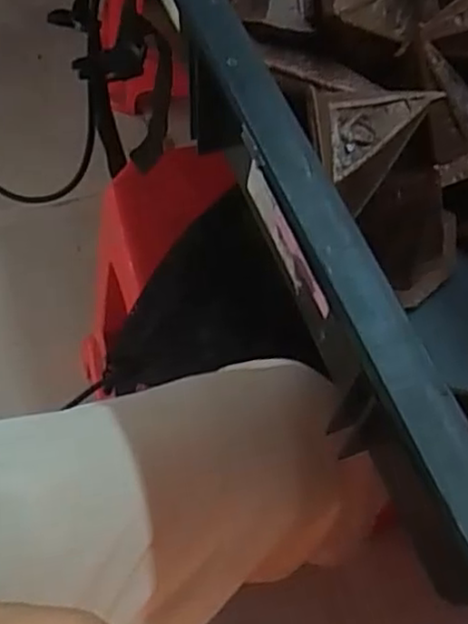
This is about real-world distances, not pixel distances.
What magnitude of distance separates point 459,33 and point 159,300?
1.091 ft

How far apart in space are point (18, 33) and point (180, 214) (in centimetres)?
85.6

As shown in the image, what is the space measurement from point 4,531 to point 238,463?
0.391 feet

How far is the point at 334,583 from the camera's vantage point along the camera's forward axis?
3.061 ft

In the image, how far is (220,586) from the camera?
0.380 metres

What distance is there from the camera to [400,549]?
0.927m

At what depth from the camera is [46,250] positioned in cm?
115.4

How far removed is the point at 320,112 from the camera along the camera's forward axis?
0.236 metres

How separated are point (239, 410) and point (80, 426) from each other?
8.5 cm

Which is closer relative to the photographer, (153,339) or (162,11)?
(162,11)

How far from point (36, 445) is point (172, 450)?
0.070 meters

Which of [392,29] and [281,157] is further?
[392,29]

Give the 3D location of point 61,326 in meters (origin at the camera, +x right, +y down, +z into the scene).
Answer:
(-0.285, 0.023, 1.156)

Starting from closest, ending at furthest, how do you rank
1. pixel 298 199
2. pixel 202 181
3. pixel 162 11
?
pixel 298 199 → pixel 162 11 → pixel 202 181

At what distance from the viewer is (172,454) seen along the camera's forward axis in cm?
36.3

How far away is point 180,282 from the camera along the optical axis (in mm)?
559

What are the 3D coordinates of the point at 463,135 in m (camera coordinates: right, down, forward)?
(0.099, -0.076, 0.297)

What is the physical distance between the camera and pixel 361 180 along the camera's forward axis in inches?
10.23

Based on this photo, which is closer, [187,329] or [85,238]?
[187,329]

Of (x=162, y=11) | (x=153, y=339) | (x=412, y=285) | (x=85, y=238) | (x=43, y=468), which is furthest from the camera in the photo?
(x=85, y=238)

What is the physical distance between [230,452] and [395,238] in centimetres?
16.2

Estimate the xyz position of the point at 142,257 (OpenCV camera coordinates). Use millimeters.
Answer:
(-94, -57, 718)

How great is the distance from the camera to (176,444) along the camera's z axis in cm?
36.6
